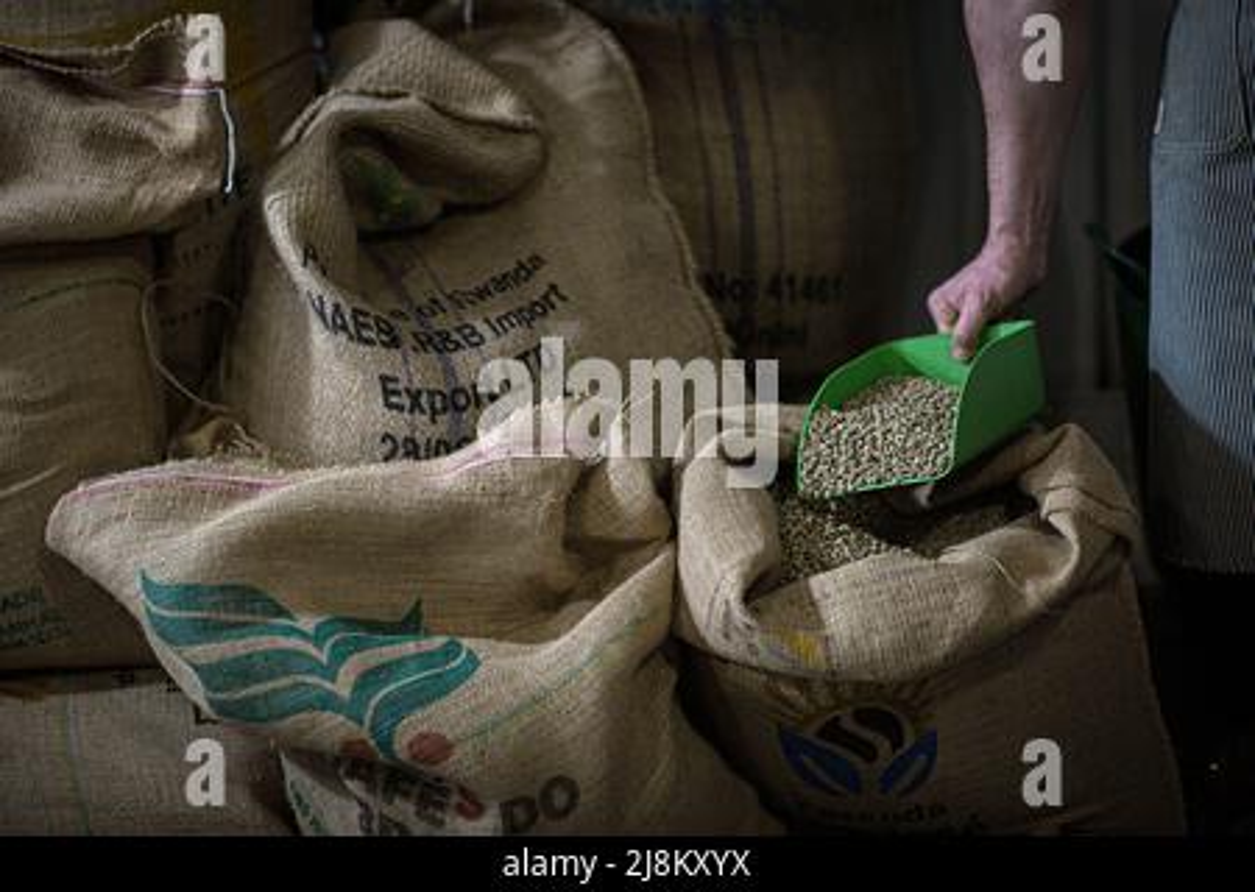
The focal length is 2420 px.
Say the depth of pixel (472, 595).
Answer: ~2.40 metres
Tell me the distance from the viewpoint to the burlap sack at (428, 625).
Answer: ~2.38 metres
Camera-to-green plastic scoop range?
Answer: ~2.39 metres
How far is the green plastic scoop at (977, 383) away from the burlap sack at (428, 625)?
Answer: ~0.59 metres
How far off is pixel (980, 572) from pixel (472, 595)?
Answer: ~0.50 metres
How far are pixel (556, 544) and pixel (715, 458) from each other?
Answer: ~0.18 metres
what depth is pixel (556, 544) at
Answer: ~2.41 metres
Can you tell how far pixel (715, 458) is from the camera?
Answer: ~2.41 metres
